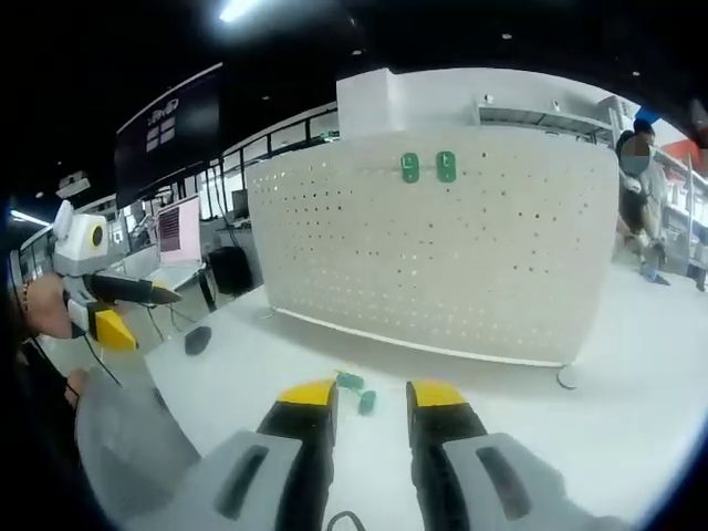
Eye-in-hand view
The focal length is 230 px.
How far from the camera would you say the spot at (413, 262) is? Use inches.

It's roughly 14.1 in from the lens.

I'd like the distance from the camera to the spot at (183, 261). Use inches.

About 25.7 in from the camera.

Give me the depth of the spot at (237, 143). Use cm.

Close to 422.7 cm.

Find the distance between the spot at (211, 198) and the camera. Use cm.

I'd say 493.0 cm.

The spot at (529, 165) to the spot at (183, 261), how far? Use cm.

About 98.2 cm apart.

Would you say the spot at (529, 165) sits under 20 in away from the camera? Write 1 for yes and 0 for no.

1

